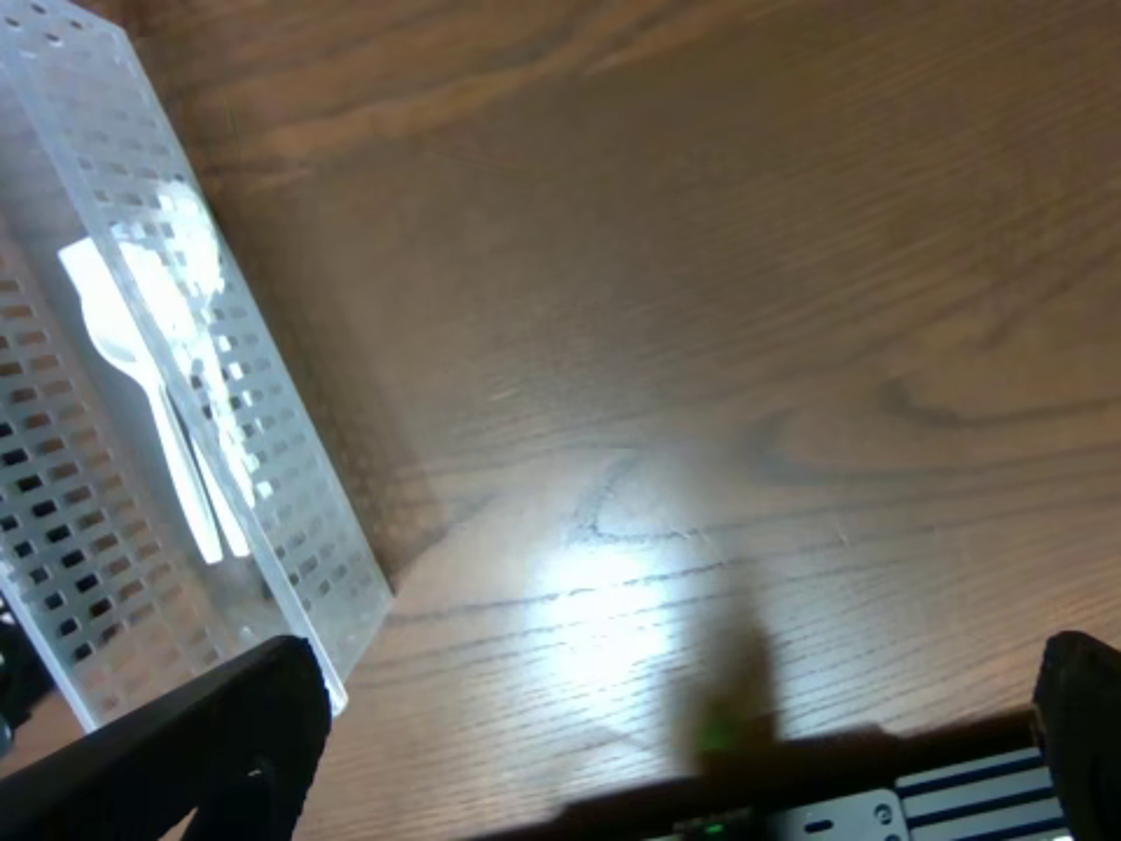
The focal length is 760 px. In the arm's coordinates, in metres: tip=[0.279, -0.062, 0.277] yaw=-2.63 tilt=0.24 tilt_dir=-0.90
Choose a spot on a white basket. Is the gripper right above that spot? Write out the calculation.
White basket: at (47, 101)
Where the gripper would land: (691, 376)
Gap right in the image: about -0.243 m
Gap up in the image: about 0.115 m
Image right, in the arm's axes = (cos(yaw), sin(yaw)) = (cos(-2.63), sin(-2.63)) = (-0.872, -0.490)
Image up, in the arm's axes = (-sin(yaw), cos(yaw)) = (0.490, -0.872)
Move = gap right * image right + gap up * image up = -0.243 * (-0.872, -0.490) + 0.115 * (0.490, -0.872) = (0.268, 0.019) m
New position = tip + move = (0.279, -0.062) + (0.268, 0.019) = (0.547, -0.043) m
Length of the move = sqrt(0.268^2 + 0.019^2) = 0.269 m
Lined up (within 0.02 m)? 0.269 >= 0.02, so no
